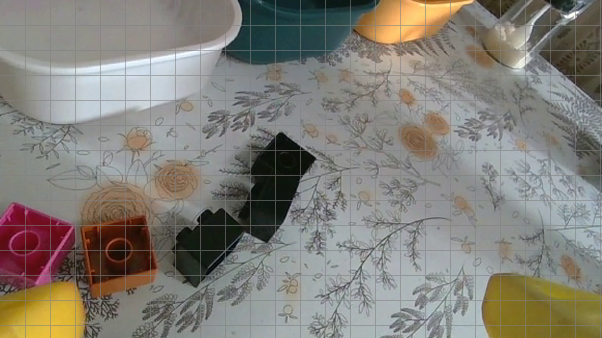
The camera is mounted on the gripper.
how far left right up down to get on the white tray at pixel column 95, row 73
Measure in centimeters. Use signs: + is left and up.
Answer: (+10, +2)
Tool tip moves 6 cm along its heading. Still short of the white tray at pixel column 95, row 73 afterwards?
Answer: yes
